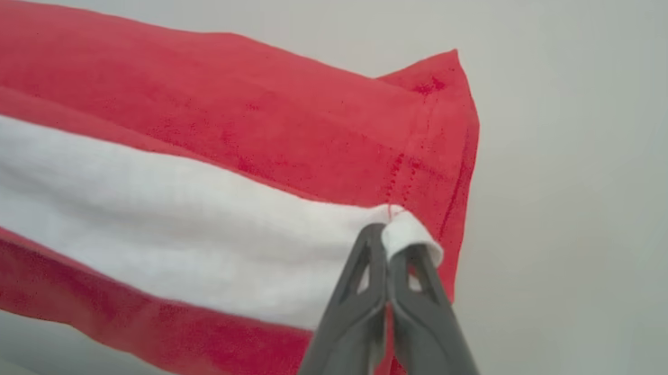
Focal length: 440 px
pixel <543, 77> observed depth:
11 inches.
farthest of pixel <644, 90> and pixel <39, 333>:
Pixel <39, 333>.
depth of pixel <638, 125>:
10 inches.
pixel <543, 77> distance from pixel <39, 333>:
26 inches.
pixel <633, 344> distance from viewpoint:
11 inches.
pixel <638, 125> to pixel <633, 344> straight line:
6 inches.
